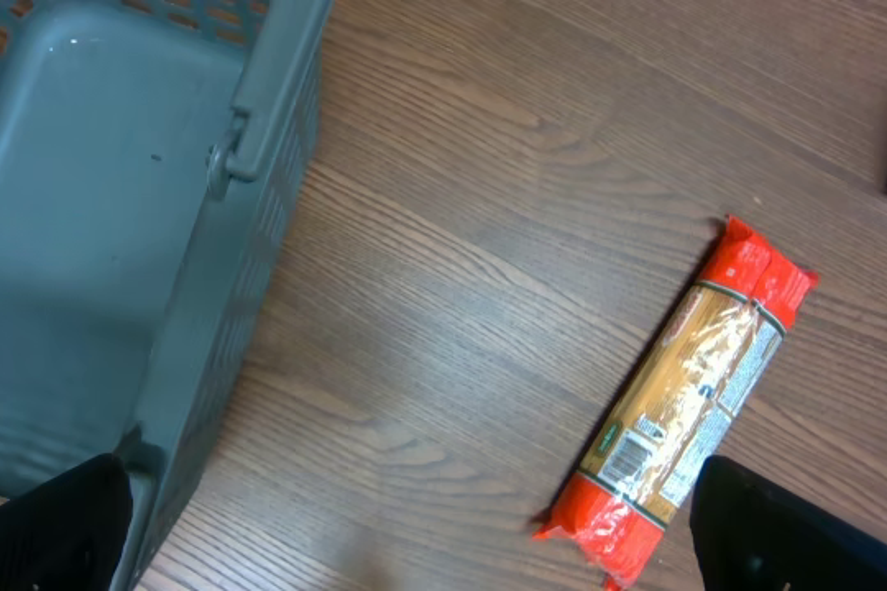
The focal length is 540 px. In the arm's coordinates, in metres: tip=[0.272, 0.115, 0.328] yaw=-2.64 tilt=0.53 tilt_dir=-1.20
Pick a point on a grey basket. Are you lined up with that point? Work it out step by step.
Grey basket: at (96, 125)
Where the gripper would land: (369, 366)
Offset right in the picture ≈ -0.216 m
Offset up in the picture ≈ 0.187 m
Picture right, in the arm's axes = (cos(yaw), sin(yaw)) = (cos(-2.64), sin(-2.64)) = (-0.877, -0.481)
Picture up, in the arm's axes = (-sin(yaw), cos(yaw)) = (0.481, -0.877)
Move = offset right × picture right + offset up × picture up = -0.216 × (-0.877, -0.481) + 0.187 × (0.481, -0.877) = (0.279, -0.060) m
Goal = tip + move = (0.272, 0.115) + (0.279, -0.060) = (0.551, 0.055) m
Distance to move = √(0.279² + (-0.060)²) = 0.285 m
Lined up (within 0.02 m)? 0.285 ≥ 0.02, so no
